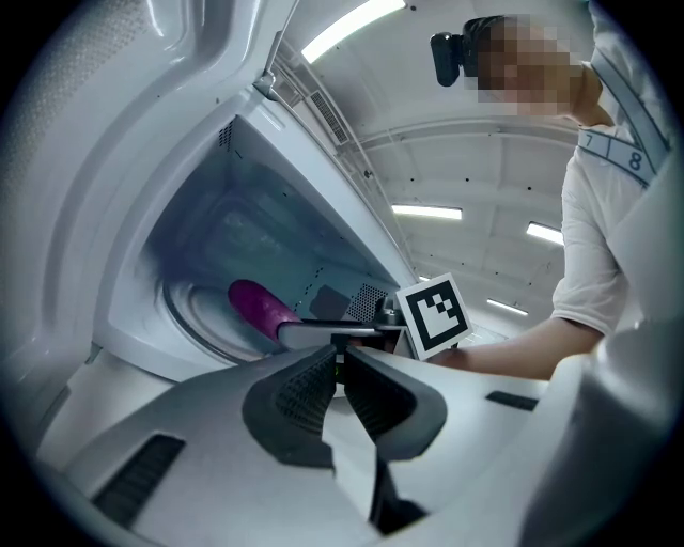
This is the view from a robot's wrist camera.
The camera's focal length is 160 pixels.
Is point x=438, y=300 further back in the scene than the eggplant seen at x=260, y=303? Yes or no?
No.

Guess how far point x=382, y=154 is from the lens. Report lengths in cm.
About 263.1 cm.

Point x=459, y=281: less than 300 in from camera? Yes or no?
Yes.

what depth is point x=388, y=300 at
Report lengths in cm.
About 19.3 cm.

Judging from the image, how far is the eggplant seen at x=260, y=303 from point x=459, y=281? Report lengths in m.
About 6.274 m.

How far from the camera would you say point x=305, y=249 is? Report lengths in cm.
About 40.5 cm.

